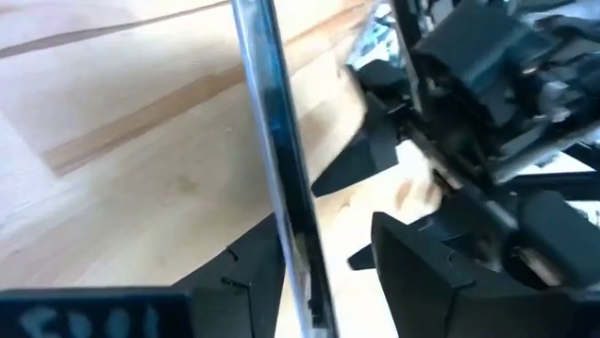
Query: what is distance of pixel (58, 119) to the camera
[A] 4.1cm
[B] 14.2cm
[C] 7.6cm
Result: B
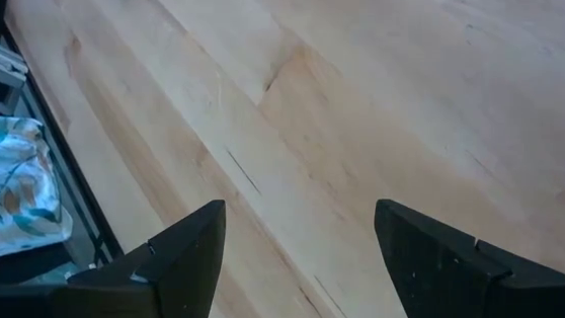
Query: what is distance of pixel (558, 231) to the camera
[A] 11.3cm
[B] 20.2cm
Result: A
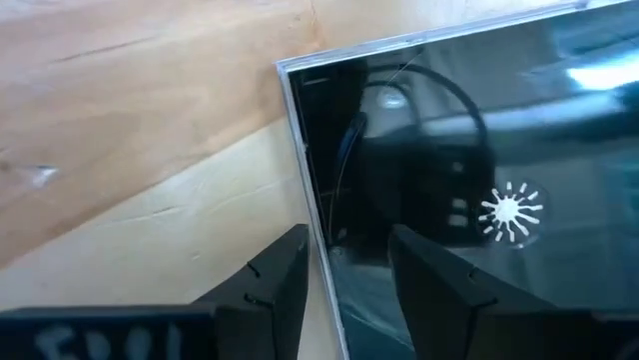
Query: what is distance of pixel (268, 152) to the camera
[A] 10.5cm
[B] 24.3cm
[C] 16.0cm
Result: A
